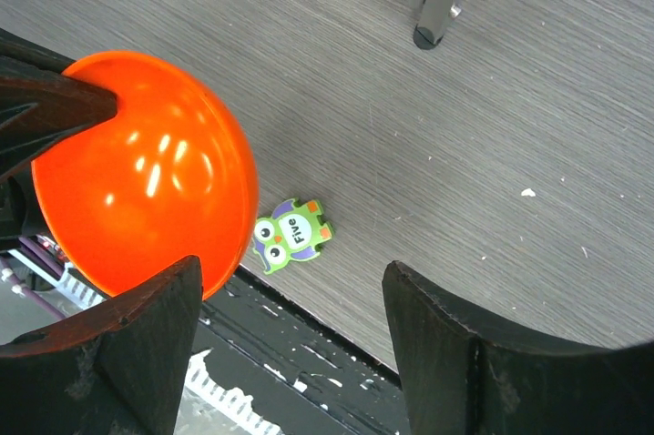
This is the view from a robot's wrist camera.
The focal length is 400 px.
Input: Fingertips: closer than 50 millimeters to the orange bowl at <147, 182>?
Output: No.
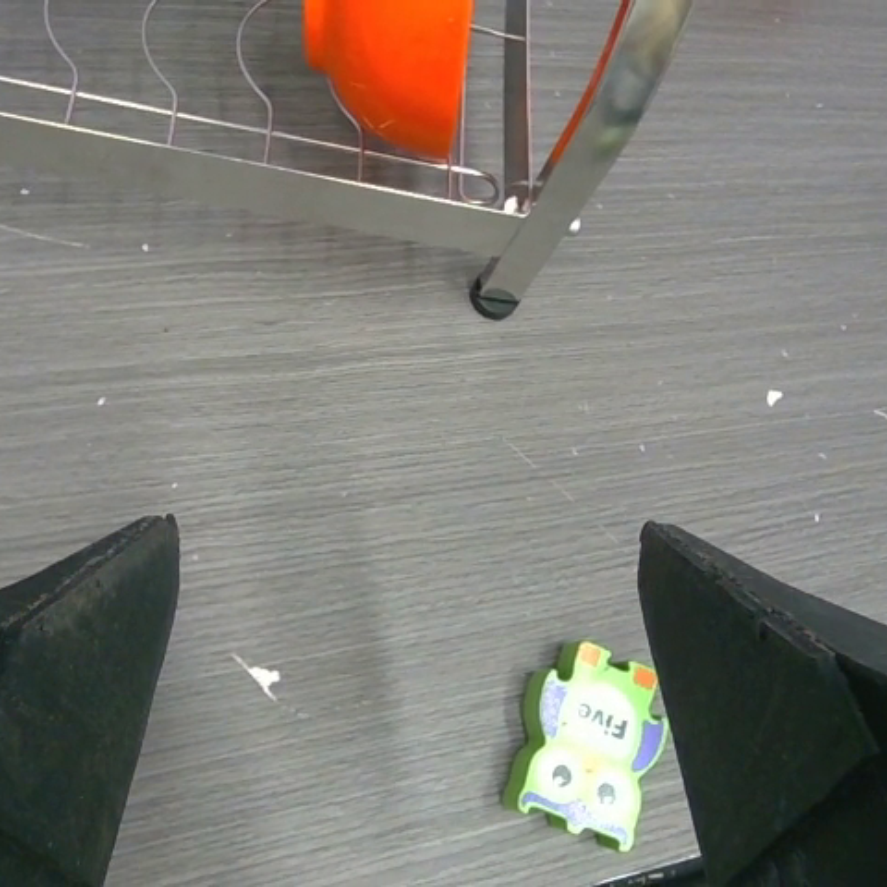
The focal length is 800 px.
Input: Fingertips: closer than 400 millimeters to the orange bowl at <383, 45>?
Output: Yes.
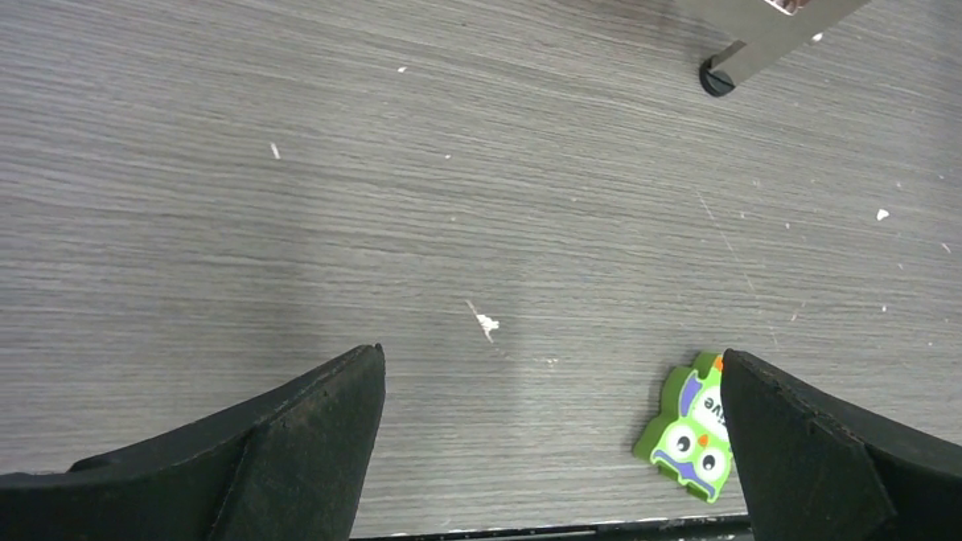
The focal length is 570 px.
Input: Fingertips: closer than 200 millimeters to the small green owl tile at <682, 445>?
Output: Yes.
